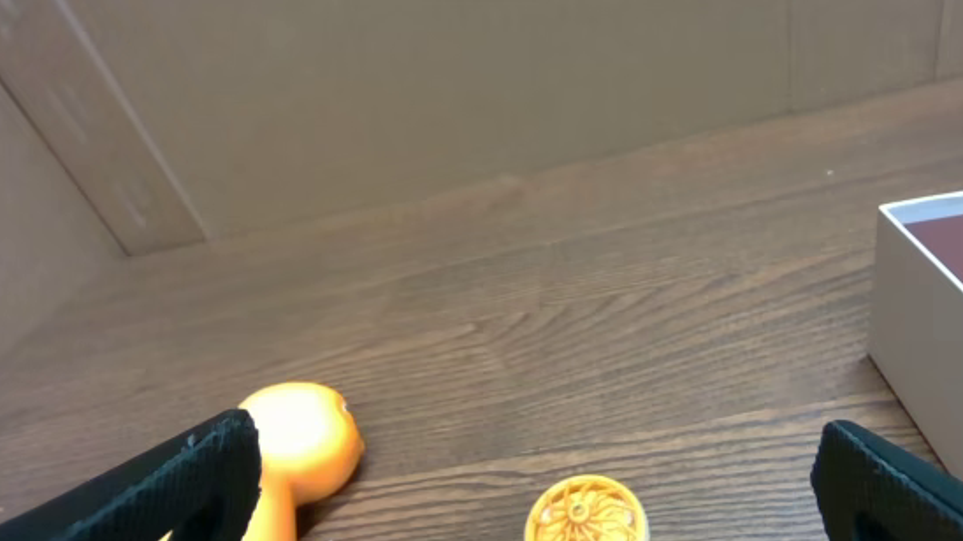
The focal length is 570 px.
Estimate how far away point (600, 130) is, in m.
0.59
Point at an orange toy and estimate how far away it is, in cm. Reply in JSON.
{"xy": [311, 445], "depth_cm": 28.2}
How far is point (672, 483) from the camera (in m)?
0.27
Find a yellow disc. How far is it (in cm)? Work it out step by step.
Pixel: (587, 513)
Edge pixels: (529, 512), (644, 512)
Size in the image = 644 − 529 = 115 px
Actual size ≈ 4.8 cm
Depth = focal length × actual size ÷ size in the image = 570 × 4.8 ÷ 115 = 23.8 cm
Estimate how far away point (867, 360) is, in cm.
30.0
